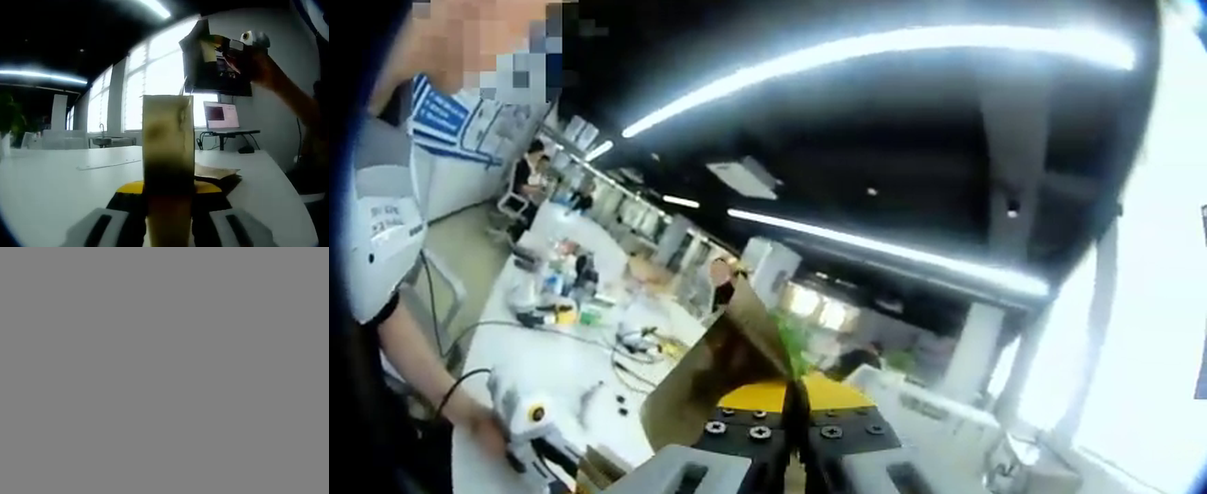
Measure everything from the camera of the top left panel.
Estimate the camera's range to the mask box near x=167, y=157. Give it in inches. Roughly 3.4in from the viewpoint.
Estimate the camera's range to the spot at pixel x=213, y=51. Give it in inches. Roughly 9.1in from the viewpoint.
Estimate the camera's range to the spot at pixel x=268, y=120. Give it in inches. Roughly 35.2in from the viewpoint.
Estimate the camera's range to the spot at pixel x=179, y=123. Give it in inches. Roughly 3.5in from the viewpoint.
